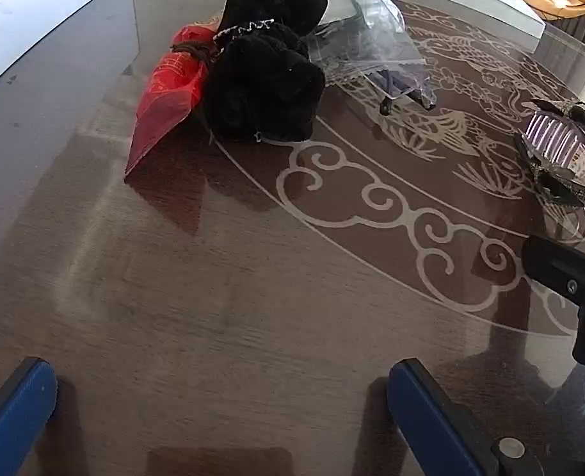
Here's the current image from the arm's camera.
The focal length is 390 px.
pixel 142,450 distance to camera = 9.6 cm
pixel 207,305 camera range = 12.6 cm
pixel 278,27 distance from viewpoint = 16.6 cm
